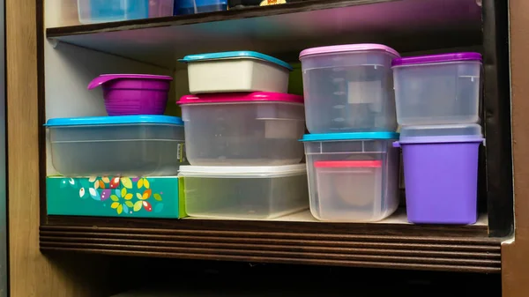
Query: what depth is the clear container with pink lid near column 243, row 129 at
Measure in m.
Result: 1.429 m from the camera.
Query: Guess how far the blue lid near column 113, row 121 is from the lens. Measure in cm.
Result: Close to 145.9 cm.
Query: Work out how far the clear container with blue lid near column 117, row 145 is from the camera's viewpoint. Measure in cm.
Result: 147.6 cm or so.
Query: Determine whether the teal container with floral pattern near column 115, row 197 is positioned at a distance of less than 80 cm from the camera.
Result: no
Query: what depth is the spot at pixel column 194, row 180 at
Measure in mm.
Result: 1439 mm or so.
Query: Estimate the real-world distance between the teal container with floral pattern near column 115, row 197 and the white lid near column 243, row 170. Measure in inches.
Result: 9.4 in or so.
